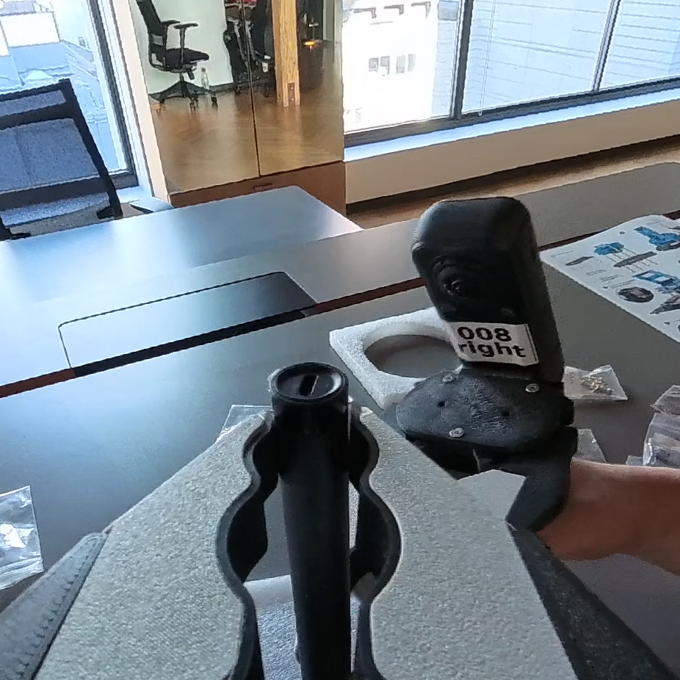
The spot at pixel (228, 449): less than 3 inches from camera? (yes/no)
no
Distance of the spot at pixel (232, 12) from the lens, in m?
I'd estimate 2.906 metres.
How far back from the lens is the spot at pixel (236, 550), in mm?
I'd say 92 millimetres.
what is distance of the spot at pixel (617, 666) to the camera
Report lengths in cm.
Roughly 6.7 centimetres from the viewpoint.
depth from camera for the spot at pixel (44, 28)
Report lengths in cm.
I'd say 317.5 centimetres.
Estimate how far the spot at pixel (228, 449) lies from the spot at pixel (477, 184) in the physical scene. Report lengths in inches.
It comes to 179.1 inches.
